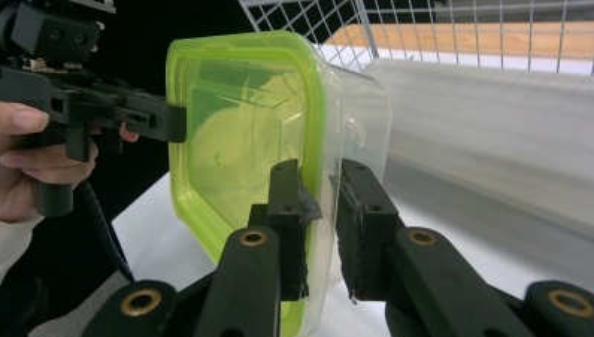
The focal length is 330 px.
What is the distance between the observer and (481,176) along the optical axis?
28.9 centimetres

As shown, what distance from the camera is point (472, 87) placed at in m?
0.361

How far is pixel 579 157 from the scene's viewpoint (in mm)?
262

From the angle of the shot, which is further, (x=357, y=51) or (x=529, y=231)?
(x=357, y=51)

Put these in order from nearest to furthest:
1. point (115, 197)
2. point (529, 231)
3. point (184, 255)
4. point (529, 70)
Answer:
point (529, 231), point (529, 70), point (184, 255), point (115, 197)

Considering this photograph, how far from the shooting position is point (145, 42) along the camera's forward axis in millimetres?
999

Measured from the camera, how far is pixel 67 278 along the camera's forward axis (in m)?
1.205

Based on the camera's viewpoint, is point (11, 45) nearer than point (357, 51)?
Yes

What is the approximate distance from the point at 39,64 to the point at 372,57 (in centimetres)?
41.3

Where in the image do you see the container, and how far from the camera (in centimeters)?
(249, 115), 17.4 centimeters

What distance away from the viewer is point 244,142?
7.16 inches

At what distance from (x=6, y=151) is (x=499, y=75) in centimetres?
44.9

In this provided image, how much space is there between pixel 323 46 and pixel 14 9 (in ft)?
1.515

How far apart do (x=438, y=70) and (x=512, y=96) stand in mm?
100

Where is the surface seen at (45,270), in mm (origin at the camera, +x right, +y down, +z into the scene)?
(-915, 372, 1152)

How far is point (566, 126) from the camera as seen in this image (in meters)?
0.284

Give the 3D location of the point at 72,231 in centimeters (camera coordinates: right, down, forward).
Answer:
(-80.0, 22.6, 113.1)

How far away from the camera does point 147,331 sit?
0.148 feet
